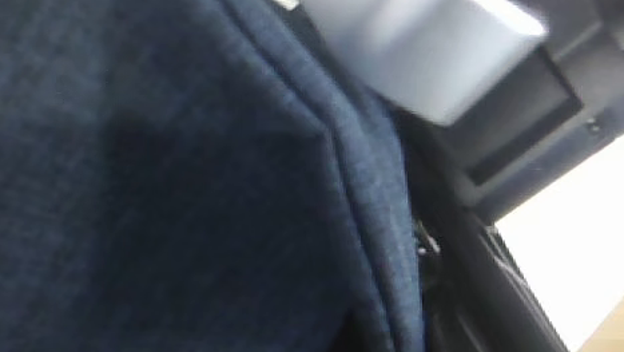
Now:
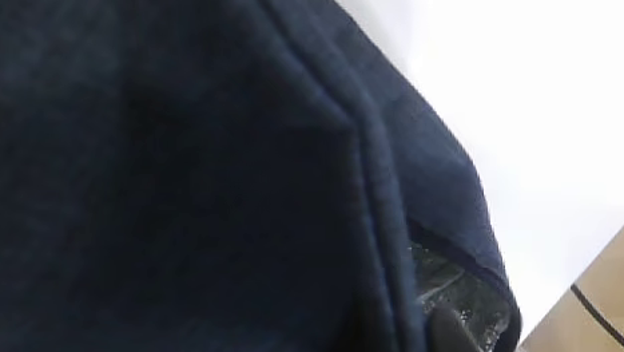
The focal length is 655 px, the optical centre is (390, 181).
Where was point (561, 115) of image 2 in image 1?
[549, 202]
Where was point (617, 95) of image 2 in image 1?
[602, 184]
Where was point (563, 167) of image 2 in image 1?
[550, 252]
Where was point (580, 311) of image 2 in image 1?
out of view
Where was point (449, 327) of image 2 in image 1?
on the gripper
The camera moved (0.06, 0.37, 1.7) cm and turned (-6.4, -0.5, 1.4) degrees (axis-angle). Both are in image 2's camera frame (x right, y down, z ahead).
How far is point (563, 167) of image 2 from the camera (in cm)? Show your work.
Match in image 1: (550, 252)
Lens distortion: small
Corrected for the turn = (550, 252) rotated by (6.4, 0.5, -1.4) degrees = (556, 175)
Parallax in y = 175 - 167 = 8 px, too small to triangulate
Depth by eye ≈ 37.4 cm
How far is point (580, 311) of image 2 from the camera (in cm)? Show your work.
Match in image 1: out of view, so can't triangulate
Depth by eye ≈ 144.8 cm
